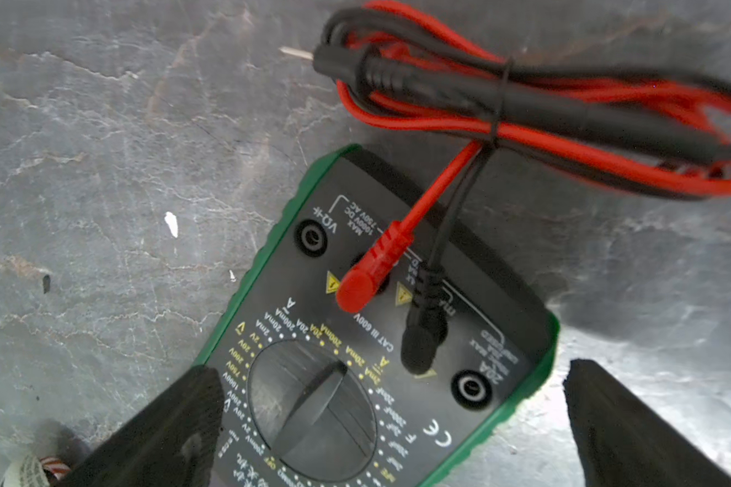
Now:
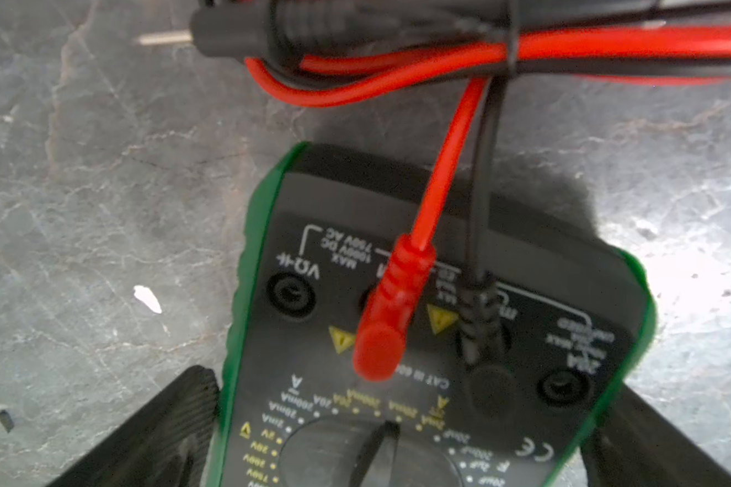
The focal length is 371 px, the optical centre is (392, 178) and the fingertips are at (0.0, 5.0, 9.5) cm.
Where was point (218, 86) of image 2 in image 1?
[262, 96]
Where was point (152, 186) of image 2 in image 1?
[202, 146]
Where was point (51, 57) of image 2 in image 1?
[173, 48]
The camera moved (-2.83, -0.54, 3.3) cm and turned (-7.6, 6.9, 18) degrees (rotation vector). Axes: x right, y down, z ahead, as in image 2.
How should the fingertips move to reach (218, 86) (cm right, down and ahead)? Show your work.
In image 1: (262, 96)
Lens distortion: small
With the camera's turn undone = (262, 96) rotated by (7.6, -6.9, -18) degrees = (175, 94)
Disparity in x = 175 - 218 = -43 px
Pixels from centre = 175 - 392 = -217 px
Depth = (focal length * move right - pixels from centre * move ahead) / disparity = (371 * (-2.83) - (-217) * 3.3) / (-43) = (-1049.93 - (-716.1)) / (-43) = -333.83 / (-43) = 7.8 cm
Right of the camera = (x - centre x) * depth / focal length = (218 - 392) * 7.8 / 371 = -3.7 cm
Down from the camera = (y - centre y) * depth / focal length = (86 - 178) * 7.8 / 371 = -1.9 cm
Offset = (right, down, depth) - fingertips = (-3.7, -1.9, 7.8) - (0.0, 5.0, 9.5) = (-3.7, -6.9, -1.7) cm
Between the fingers? no
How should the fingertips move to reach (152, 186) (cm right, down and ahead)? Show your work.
In image 1: (202, 146)
Lens distortion: small
With the camera's turn undone = (202, 146) rotated by (7.6, -6.9, -18) degrees = (131, 166)
Disparity in x = 131 - 152 = -21 px
Pixels from centre = 131 - 392 = -261 px
Depth = (focal length * move right - pixels from centre * move ahead) / disparity = (371 * (-2.83) - (-261) * 3.3) / (-21) = (-1049.93 - (-861.3)) / (-21) = -188.63 / (-21) = 9.0 cm
Right of the camera = (x - centre x) * depth / focal length = (152 - 392) * 9.0 / 371 = -5.8 cm
Down from the camera = (y - centre y) * depth / focal length = (186 - 178) * 9.0 / 371 = 0.2 cm
Offset = (right, down, depth) - fingertips = (-5.8, 0.2, 9.0) - (0.0, 5.0, 9.5) = (-5.8, -4.8, -0.5) cm
Between the fingers? no
